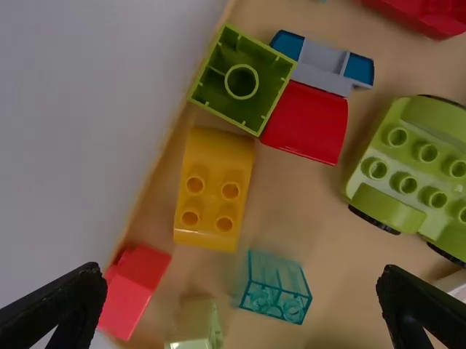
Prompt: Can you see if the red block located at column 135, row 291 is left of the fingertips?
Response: Yes

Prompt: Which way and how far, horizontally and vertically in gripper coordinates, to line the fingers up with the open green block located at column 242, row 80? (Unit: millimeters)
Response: You'd move 1 millimeter right and 57 millimeters up.

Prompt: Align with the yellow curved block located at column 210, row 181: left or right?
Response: Easy: left.

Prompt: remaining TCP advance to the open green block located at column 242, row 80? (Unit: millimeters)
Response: Roughly 52 millimeters.

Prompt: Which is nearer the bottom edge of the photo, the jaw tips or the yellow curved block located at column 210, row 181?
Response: The jaw tips are closer to the bottom edge than the yellow curved block located at column 210, row 181.

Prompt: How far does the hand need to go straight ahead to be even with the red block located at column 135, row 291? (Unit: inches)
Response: Around 1.0 inches forward.

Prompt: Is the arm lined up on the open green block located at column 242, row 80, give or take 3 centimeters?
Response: No

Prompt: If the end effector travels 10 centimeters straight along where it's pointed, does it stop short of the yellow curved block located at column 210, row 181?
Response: No

